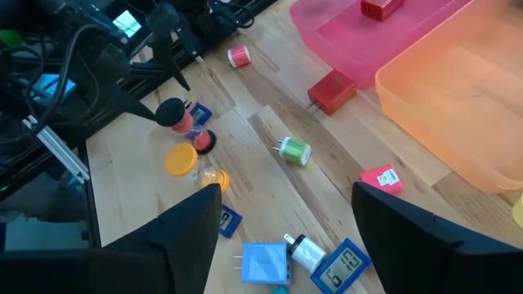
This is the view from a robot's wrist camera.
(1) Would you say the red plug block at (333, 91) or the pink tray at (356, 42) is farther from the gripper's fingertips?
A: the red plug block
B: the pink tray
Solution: B
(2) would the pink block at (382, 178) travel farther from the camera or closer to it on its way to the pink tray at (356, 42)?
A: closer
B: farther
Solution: B
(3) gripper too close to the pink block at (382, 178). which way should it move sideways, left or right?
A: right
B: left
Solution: B
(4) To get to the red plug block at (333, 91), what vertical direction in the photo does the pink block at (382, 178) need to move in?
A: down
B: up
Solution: B
